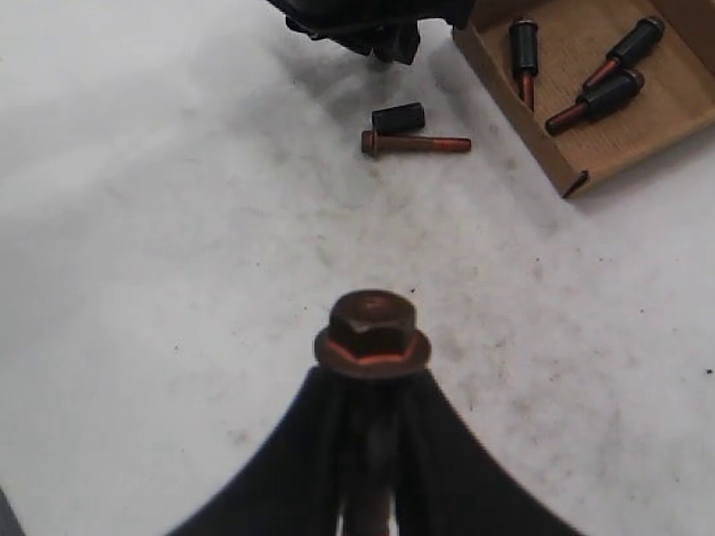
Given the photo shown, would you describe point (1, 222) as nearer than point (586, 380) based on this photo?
No

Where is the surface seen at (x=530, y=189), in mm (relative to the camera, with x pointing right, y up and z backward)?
(114, 52, -418)

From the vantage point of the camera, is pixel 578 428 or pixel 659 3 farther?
pixel 659 3

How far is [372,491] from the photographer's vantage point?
4.43 inches

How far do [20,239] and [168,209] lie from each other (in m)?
0.093

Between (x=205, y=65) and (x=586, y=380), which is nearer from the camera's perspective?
(x=586, y=380)

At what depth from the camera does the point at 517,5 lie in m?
0.449

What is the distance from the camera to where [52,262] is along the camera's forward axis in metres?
0.407

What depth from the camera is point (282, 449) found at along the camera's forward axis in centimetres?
8.7

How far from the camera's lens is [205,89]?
443 mm

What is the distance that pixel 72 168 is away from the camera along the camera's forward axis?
426 millimetres

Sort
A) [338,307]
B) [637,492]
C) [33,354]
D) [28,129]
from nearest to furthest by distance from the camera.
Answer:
[338,307] → [637,492] → [33,354] → [28,129]

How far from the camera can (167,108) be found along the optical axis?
43.8 cm

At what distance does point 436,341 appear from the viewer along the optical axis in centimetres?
38.9

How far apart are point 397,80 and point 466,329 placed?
0.596 ft

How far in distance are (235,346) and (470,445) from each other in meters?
0.314

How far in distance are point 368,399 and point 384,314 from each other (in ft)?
0.045

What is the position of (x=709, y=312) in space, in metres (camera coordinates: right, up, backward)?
(0.216, -0.027, -0.392)

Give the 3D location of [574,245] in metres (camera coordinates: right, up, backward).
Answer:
(0.139, 0.014, -0.406)

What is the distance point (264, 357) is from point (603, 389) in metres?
0.202

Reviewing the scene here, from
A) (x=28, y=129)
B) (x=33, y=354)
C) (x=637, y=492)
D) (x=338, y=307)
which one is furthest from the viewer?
(x=28, y=129)

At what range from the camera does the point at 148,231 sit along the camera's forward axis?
41.2 cm

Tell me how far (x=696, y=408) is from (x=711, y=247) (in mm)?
104
